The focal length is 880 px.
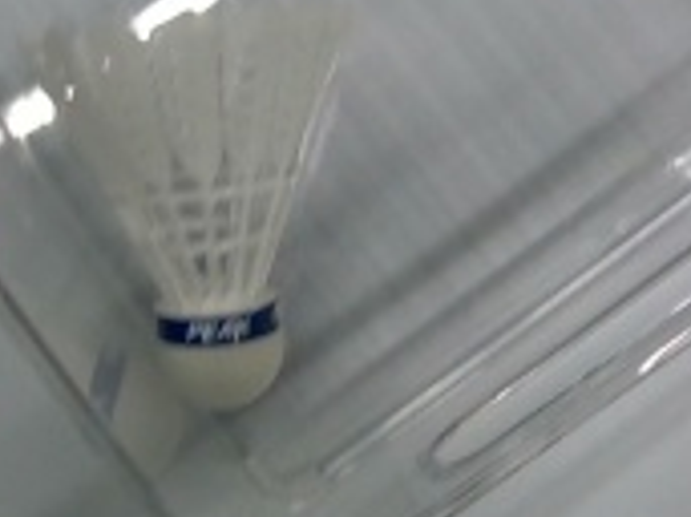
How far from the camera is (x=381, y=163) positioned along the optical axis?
0.667 ft

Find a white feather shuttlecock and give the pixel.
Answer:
(220, 187)

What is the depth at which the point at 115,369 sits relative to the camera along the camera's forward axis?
199 mm

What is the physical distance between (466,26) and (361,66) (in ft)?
0.087

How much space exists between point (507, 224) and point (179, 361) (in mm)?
81

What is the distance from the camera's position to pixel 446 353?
0.202 m

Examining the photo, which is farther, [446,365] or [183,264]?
[446,365]

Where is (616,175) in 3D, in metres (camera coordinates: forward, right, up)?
(0.206, 0.062, 0.019)

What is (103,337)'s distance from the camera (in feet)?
0.653

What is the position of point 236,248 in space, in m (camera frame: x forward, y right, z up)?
(0.173, -0.022, 0.002)

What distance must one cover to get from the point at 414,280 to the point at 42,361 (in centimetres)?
8.7

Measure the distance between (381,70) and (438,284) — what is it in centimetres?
5.1

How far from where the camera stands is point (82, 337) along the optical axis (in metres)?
0.199

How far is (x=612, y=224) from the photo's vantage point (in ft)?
0.673

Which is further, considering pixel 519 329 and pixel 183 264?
pixel 519 329

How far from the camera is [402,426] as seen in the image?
201mm

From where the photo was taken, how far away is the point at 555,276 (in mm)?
204
